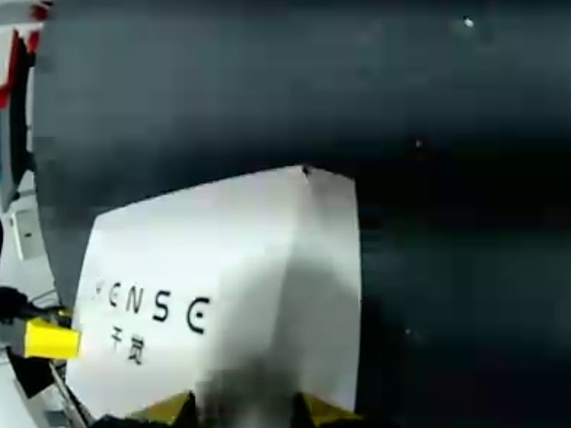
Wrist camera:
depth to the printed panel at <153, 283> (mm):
140
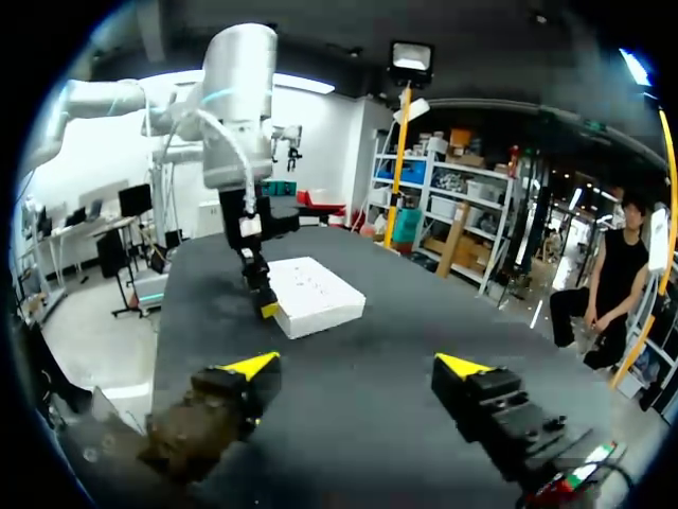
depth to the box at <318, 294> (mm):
365
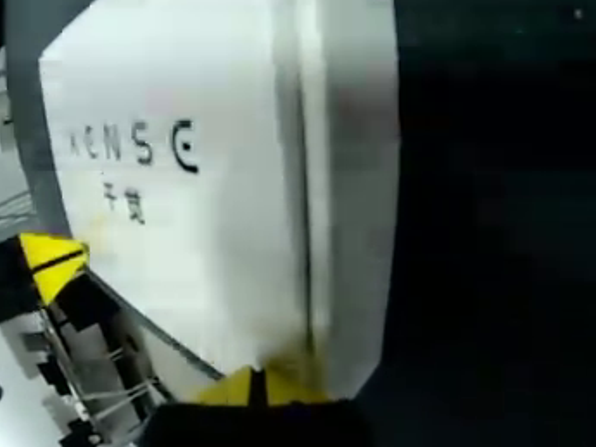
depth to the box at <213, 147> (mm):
83
